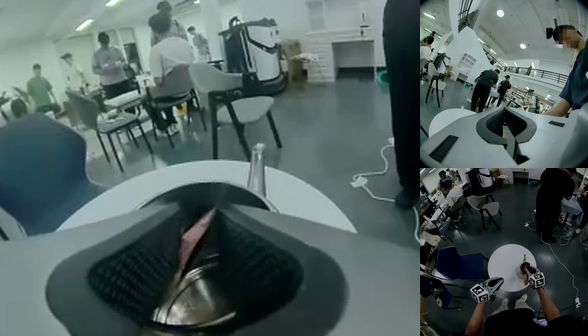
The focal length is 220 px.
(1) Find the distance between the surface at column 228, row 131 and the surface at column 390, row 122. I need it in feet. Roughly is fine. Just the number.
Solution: 6
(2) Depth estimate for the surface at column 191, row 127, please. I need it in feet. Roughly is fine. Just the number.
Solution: 9
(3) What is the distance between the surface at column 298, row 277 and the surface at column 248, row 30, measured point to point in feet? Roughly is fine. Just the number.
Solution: 11
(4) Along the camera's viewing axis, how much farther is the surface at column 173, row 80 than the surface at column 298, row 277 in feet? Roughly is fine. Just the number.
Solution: 6
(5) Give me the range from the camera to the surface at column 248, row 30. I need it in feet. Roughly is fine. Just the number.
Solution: 9
